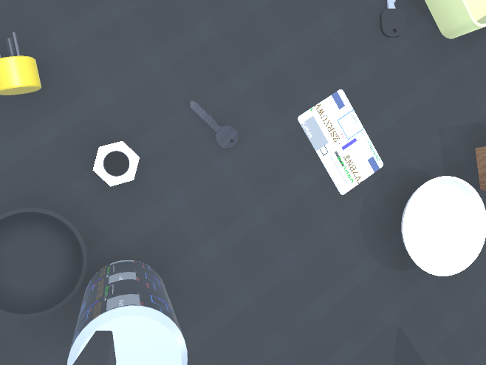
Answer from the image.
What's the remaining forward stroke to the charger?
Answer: around 19.0 centimetres
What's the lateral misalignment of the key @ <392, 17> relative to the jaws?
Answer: right by 15.3 centimetres
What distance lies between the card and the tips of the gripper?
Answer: around 28.1 centimetres
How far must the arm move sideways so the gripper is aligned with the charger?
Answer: left by 16.1 centimetres
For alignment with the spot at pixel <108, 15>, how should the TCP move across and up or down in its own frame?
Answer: left by 10.4 centimetres, up by 10.6 centimetres
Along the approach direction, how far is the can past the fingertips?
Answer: around 7.2 centimetres
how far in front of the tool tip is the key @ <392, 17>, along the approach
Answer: around 31.3 centimetres
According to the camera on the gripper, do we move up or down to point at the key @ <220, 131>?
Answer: up
